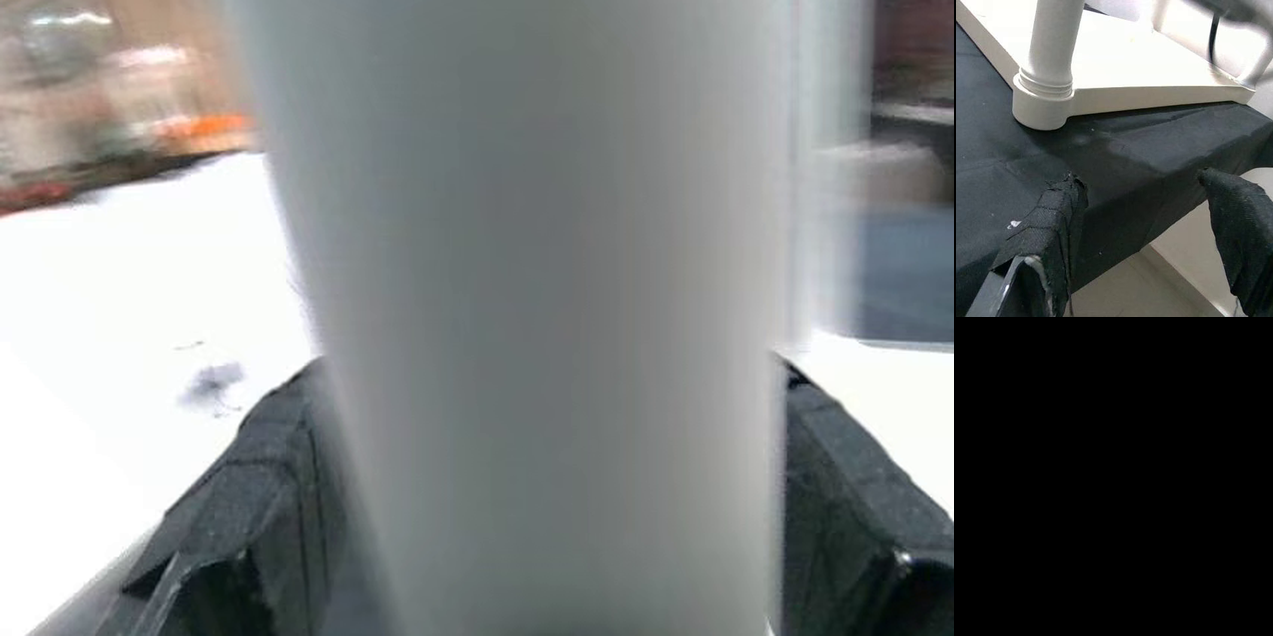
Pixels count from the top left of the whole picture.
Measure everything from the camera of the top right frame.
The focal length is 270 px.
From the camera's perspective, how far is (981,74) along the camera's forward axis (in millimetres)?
290

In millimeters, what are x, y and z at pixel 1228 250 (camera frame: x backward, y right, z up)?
(-78, 34, -27)

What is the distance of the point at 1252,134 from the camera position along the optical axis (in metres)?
0.436

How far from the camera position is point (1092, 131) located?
276mm

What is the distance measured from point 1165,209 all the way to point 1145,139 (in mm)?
81

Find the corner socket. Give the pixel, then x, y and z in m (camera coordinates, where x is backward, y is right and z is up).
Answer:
[1046,105], at (-0.234, -0.059, 0.045)

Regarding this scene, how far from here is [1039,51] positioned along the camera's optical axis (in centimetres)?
21.3

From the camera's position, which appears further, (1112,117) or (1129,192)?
(1112,117)

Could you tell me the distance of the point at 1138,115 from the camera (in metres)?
0.342

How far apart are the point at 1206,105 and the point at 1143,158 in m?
0.252

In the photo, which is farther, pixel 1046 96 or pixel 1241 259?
pixel 1046 96

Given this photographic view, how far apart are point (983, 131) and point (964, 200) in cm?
7.5

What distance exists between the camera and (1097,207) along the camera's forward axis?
20.1cm

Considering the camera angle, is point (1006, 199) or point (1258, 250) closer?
point (1258, 250)

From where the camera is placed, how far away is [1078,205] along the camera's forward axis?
0.088m

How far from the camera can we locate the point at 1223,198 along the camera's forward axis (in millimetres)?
85

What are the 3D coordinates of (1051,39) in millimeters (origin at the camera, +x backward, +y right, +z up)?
(-206, -48, 91)

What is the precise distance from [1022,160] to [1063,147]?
0.132 feet
